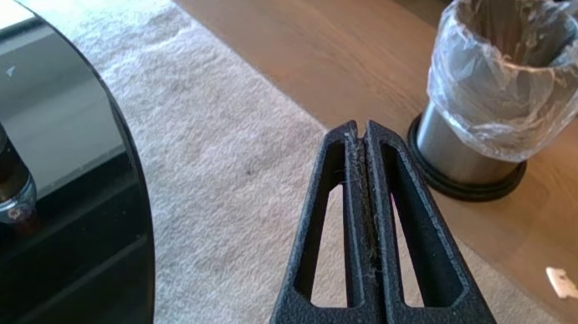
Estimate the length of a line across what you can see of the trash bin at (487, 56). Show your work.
Actual span ≈ 23.8 cm
Edges: (441, 17), (567, 123)
Span in the image = sqrt((567 - 441)^2 + (123 - 17)^2) = 165 px
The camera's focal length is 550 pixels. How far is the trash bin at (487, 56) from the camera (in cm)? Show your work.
Distance from the camera = focal length * actual span / span in the image = 550 * 23.8 / 165 = 79.3 cm
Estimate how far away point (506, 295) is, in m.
0.861
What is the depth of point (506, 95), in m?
0.769
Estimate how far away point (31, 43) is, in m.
0.514
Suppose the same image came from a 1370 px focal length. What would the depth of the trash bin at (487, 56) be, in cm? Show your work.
Distance from the camera = focal length * actual span / span in the image = 1370 * 23.8 / 165 = 197.6 cm
